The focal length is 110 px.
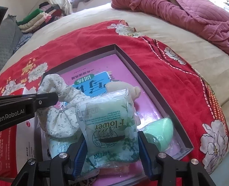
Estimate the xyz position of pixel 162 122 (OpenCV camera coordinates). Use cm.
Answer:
(6.3, 3.7, 13.5)

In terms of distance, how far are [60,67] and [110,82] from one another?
0.607 ft

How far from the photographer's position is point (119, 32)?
42.1cm

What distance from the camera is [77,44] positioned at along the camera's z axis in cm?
42.8

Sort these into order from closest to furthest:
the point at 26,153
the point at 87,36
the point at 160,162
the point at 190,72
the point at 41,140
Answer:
the point at 160,162 → the point at 26,153 → the point at 41,140 → the point at 190,72 → the point at 87,36

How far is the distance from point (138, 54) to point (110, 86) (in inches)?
6.53

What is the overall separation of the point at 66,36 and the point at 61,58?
0.729ft

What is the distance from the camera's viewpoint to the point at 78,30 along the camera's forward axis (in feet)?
1.698

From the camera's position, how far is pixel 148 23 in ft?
1.653

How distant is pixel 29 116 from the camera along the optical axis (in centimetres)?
8.0

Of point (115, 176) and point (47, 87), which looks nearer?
point (115, 176)

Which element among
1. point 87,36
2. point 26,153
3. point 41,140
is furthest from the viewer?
point 87,36

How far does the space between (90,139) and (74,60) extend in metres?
0.253

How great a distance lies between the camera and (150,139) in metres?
0.119

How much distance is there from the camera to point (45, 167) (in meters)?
0.058

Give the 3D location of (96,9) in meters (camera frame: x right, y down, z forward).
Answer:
(-0.221, -1.068, 1.122)

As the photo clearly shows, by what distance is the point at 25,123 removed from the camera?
0.146 metres

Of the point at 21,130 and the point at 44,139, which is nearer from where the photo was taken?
the point at 21,130

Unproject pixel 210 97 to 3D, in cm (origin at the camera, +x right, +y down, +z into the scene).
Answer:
(20.2, 0.2, 17.5)

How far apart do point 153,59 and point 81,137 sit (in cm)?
26.3

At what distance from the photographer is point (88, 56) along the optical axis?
0.300m

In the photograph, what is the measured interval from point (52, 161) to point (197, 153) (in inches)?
7.60

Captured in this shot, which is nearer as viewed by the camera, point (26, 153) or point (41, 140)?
point (26, 153)
